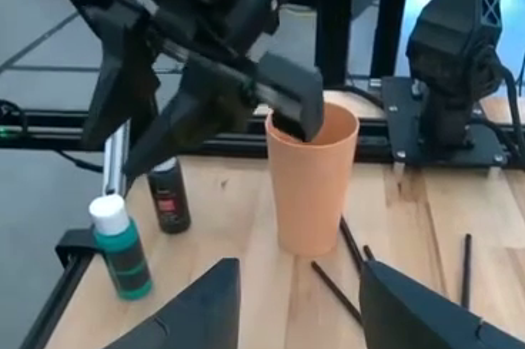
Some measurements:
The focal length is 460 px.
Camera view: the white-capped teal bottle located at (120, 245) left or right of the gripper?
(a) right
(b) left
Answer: b
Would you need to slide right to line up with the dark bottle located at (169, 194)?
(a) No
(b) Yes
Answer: a
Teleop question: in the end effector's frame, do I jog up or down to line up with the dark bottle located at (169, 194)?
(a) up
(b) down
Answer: b
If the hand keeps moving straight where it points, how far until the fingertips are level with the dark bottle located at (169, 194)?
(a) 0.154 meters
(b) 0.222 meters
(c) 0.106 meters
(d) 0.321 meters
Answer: d
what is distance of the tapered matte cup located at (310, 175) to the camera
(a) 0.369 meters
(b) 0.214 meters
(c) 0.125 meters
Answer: a
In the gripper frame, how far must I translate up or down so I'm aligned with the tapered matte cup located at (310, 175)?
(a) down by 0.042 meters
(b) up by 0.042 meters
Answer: a
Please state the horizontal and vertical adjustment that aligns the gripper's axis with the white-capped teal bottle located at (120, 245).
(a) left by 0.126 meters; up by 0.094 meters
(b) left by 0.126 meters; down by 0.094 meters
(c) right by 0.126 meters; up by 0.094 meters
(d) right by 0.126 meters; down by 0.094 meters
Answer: b
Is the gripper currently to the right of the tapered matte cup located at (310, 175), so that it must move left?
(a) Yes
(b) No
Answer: b
